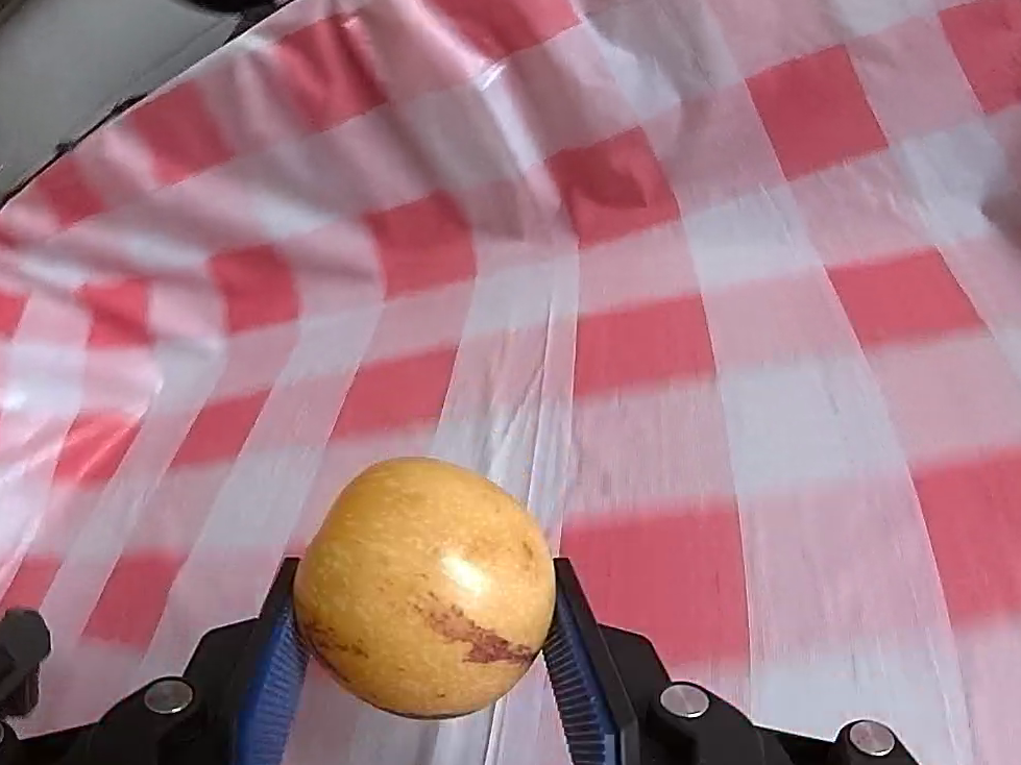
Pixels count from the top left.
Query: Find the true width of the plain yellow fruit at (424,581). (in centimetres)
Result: 4.1 centimetres
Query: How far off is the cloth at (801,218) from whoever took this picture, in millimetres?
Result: 245 millimetres
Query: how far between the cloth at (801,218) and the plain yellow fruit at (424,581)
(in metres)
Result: 0.253 metres
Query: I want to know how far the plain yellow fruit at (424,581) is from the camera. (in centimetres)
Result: 9.4 centimetres
